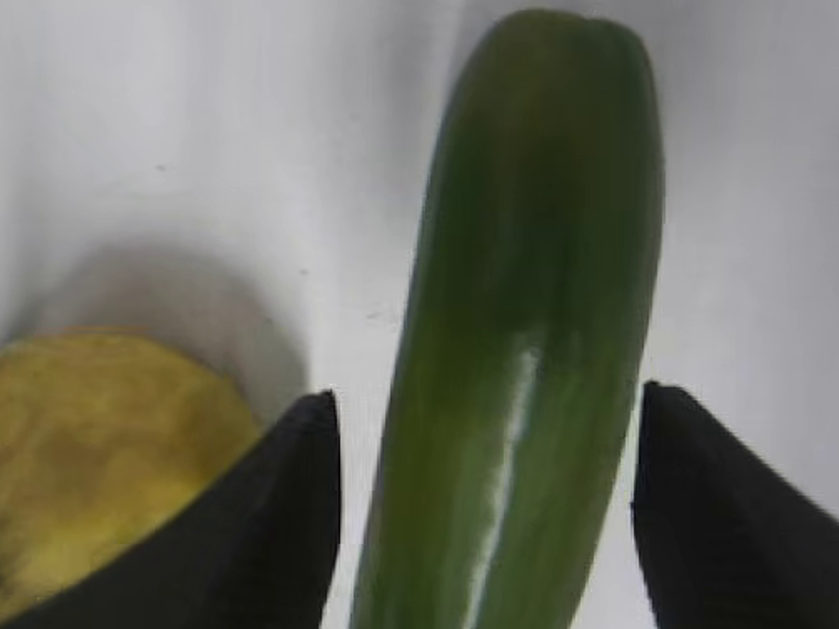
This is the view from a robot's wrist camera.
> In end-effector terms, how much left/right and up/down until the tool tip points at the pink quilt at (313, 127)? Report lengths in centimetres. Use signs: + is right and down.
Not in the image
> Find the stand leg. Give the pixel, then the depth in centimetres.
Can't see any stand leg
> How far should the fingers shift up or down, in the wrist frame, to be in line with the cucumber at (532, 237)? Report lengths in centimetres. Positive means down.
-2.2
